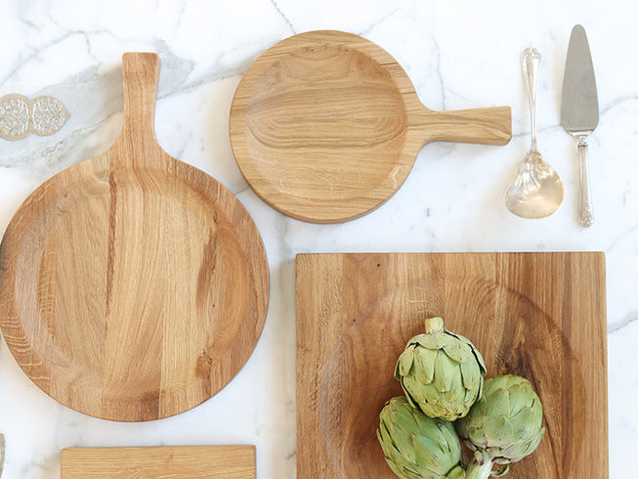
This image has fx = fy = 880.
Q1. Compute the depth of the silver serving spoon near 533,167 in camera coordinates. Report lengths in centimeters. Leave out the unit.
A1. 112

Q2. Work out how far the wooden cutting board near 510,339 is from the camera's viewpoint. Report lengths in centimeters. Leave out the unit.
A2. 110

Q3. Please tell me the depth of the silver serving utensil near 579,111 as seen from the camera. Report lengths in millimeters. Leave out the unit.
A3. 1124

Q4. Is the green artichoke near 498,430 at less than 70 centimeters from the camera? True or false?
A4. false

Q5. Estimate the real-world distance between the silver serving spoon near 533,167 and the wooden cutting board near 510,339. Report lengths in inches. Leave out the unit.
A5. 9

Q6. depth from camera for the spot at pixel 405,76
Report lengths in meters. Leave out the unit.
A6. 1.11

